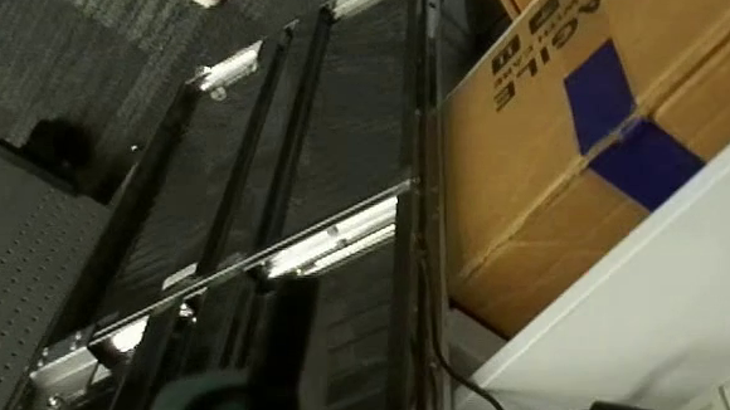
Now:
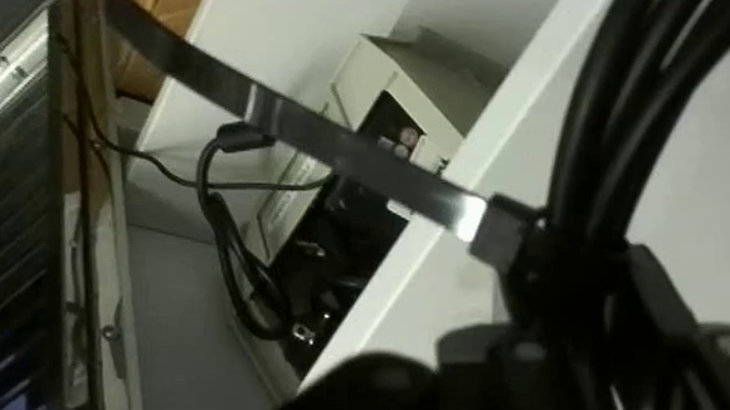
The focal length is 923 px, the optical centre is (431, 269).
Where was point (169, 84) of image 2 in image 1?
[535, 332]
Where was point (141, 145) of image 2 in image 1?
[482, 380]
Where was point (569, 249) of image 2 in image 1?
moved
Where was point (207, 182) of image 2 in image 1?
out of view
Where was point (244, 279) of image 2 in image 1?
out of view
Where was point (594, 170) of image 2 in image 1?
moved
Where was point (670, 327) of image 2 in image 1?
on the gripper
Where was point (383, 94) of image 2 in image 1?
out of view
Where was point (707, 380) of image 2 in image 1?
on the gripper
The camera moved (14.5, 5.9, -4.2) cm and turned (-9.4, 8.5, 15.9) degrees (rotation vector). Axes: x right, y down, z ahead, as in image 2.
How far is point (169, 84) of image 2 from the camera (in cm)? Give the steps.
Match in image 1: (535, 332)
Lens distortion: small
With the camera's turn undone = (535, 332) rotated by (9.4, -8.5, -15.9) degrees = (391, 170)
Disparity in x = 391 − 169 = 222 px
Pixels from centre = 391 − 431 = -40 px
Depth = (focal length × move right − pixels from centre × move ahead) ÷ disparity = (923 × 14.5 − (-40) × (-4.2)) ÷ 222 = (13383.5 − 168) ÷ 222 = 13215.5 ÷ 222 = 59.5 cm
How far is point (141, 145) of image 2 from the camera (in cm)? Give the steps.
Match in image 1: (482, 380)
Lens distortion: small
With the camera's turn undone = (482, 380) rotated by (9.4, -8.5, -15.9) degrees = (354, 231)
Disparity in x = 354 − 141 = 213 px
Pixels from centre = 354 − 431 = -77 px
Depth = (focal length × move right − pixels from centre × move ahead) ÷ disparity = (923 × 14.5 − (-77) × (-4.2)) ÷ 213 = (13383.5 − 323.4) ÷ 213 = 13060.1 ÷ 213 = 61.3 cm
